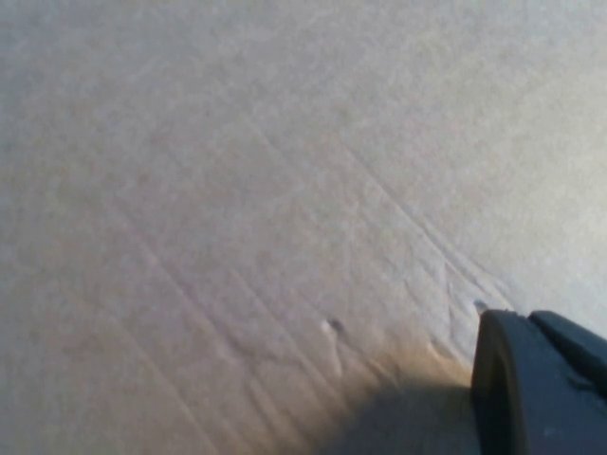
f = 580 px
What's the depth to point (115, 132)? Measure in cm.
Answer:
11.9 cm
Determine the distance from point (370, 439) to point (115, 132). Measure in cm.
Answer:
7.8 cm
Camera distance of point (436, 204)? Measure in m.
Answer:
0.128 m
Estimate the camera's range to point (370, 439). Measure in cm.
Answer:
10.1 cm
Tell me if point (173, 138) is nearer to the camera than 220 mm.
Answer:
yes
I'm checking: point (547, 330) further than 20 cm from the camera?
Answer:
no
